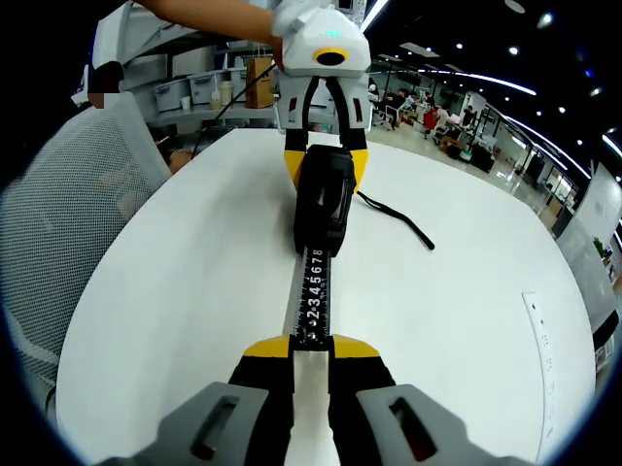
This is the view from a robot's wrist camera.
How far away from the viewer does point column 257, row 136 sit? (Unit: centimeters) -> 42.7 centimeters
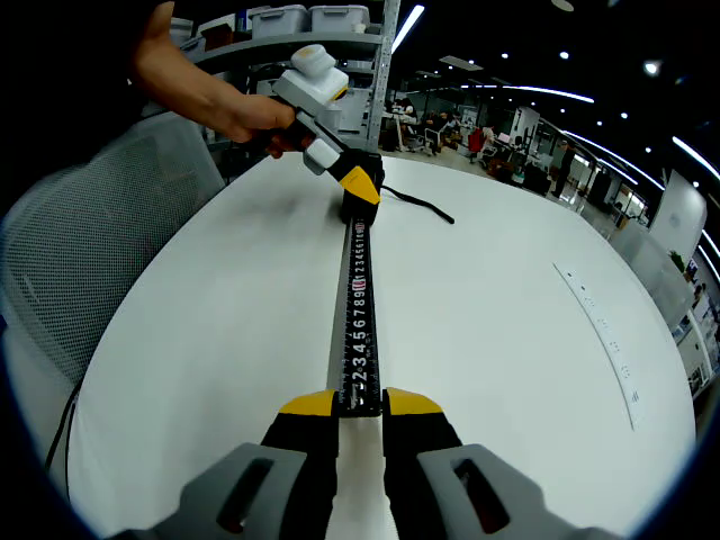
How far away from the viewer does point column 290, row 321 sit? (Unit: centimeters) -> 18.6 centimeters
